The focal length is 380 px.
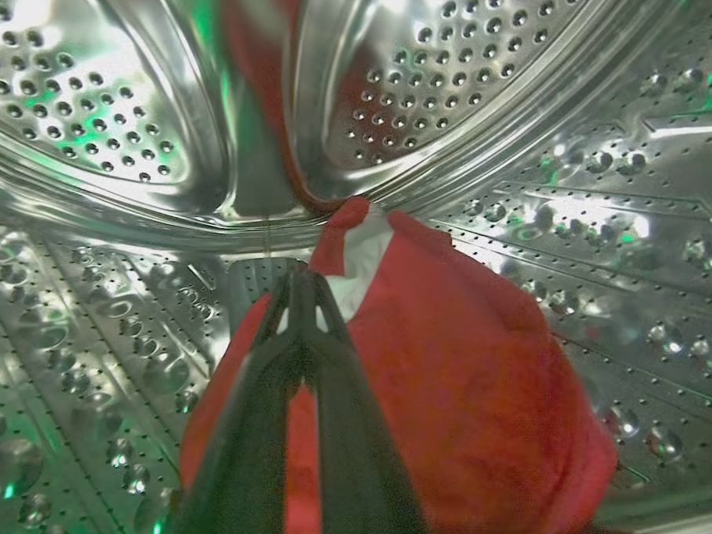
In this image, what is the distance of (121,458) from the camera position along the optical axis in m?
0.20

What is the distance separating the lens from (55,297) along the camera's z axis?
0.23 metres

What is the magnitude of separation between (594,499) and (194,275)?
27.2 centimetres

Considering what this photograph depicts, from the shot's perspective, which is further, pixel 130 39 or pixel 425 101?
pixel 425 101

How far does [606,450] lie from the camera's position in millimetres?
180

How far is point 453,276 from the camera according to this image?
0.23m

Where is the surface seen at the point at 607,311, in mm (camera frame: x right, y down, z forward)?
(137, 25, 226)

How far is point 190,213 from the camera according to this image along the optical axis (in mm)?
305

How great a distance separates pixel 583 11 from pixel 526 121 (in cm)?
7.7

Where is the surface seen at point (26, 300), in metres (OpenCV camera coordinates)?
(-0.203, 0.021, 0.214)

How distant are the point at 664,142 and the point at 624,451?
0.17 metres

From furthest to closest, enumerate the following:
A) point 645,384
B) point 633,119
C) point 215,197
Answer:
point 215,197 > point 633,119 > point 645,384

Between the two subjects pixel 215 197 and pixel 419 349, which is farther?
pixel 215 197

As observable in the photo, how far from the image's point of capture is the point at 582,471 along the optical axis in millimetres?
170

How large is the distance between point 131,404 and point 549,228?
28.6 centimetres

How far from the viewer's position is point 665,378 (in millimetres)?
198

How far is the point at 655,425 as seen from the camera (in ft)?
0.63

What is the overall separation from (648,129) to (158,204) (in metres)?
0.33

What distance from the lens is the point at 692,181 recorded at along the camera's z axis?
0.21 m

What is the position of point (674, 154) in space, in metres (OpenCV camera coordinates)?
(0.175, -0.062, 0.225)

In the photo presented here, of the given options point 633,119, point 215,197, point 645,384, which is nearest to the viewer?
point 645,384

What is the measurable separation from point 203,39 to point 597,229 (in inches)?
10.39
